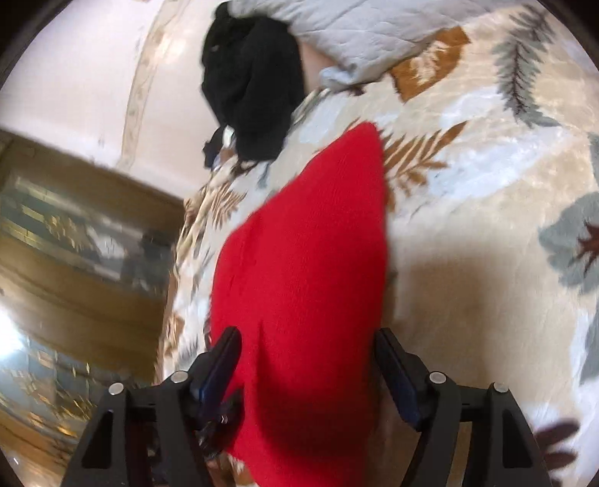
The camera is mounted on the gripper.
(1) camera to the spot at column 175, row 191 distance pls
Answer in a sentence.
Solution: The spot at column 175, row 191 has a depth from the camera of 46.9 inches.
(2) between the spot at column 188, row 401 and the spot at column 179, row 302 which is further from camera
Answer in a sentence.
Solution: When the spot at column 188, row 401 and the spot at column 179, row 302 are compared by camera distance, the farther is the spot at column 179, row 302.
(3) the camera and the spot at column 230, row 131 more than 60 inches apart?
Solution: No
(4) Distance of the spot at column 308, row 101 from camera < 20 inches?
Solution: Yes
